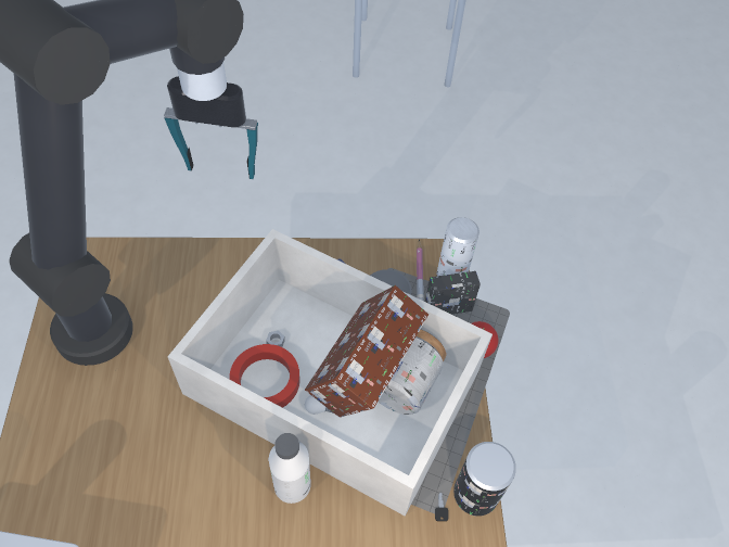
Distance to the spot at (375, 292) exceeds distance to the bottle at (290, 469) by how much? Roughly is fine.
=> Roughly 179 mm farther from the camera.
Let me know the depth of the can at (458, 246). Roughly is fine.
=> It's about 1117 mm away.
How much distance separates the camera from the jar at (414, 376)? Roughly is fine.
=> I'd estimate 1020 mm.
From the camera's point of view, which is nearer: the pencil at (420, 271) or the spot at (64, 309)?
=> I'd say the spot at (64, 309).
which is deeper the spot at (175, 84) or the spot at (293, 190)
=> The spot at (293, 190), by depth.
